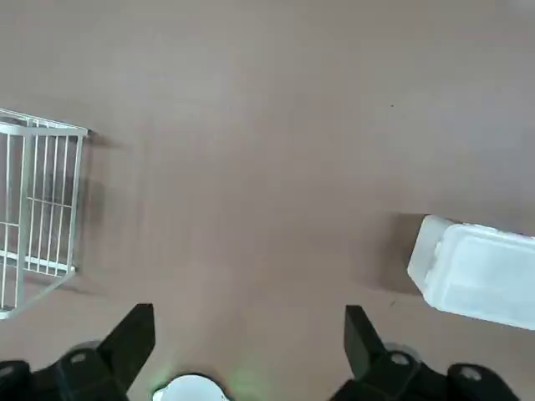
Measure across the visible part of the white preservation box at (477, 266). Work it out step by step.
True size: about 15.0 cm
Endpoints: (467, 316), (486, 227)
Size in pixels = sqrt((486 - 467)^2 + (316 - 227)^2) = 91 px
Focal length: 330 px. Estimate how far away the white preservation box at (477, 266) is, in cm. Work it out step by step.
Depth = focal length * true size / size in pixels = 330 * 15.0 / 91 = 54.4 cm
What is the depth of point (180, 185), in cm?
64.4
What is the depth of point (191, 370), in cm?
73.2
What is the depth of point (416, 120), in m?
0.598
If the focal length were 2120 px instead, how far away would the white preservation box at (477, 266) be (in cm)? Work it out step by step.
Depth = focal length * true size / size in pixels = 2120 * 15.0 / 91 = 349.5 cm
